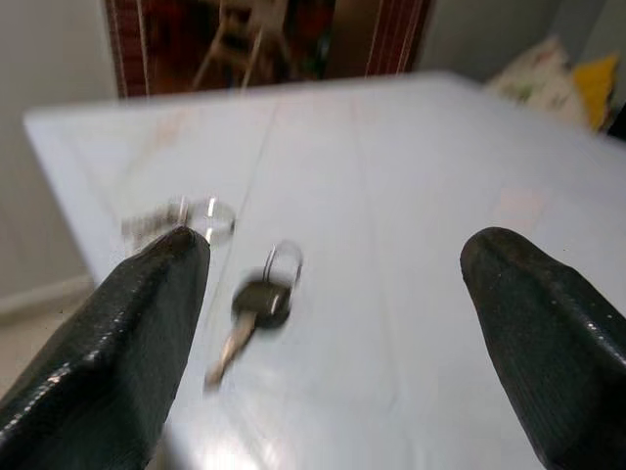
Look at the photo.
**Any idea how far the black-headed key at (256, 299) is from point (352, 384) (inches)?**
about 2.9 inches

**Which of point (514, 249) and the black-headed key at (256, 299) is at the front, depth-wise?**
point (514, 249)

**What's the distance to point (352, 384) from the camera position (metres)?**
about 0.214 metres

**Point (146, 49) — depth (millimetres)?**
about 883 millimetres

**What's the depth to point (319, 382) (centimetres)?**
about 21.2 centimetres

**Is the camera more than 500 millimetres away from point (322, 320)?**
nope

